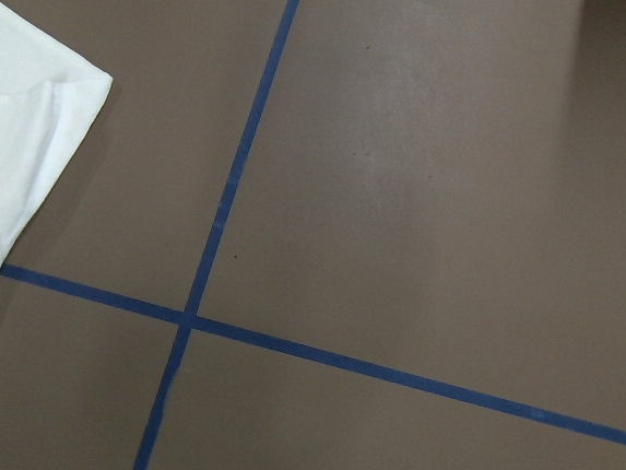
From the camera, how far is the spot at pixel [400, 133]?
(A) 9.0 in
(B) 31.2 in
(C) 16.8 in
C
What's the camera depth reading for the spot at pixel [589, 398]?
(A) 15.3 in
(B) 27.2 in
A
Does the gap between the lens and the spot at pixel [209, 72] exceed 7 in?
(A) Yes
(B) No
A
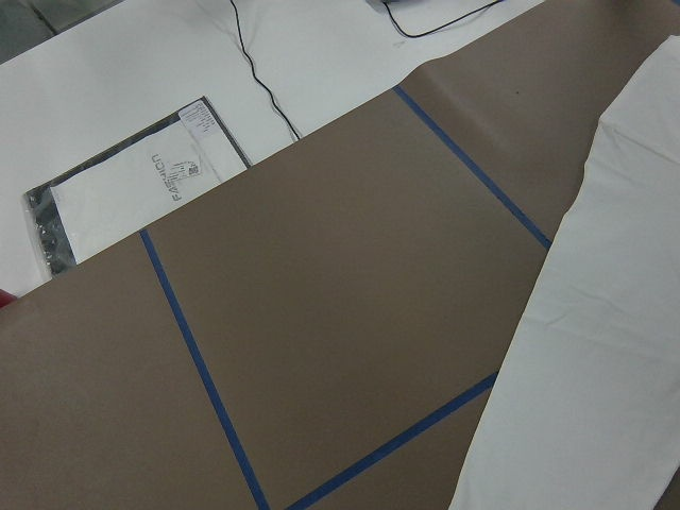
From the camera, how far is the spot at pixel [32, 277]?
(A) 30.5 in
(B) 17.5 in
A
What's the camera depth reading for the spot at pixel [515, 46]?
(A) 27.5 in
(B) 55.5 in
A
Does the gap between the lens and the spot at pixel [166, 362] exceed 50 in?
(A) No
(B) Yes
A
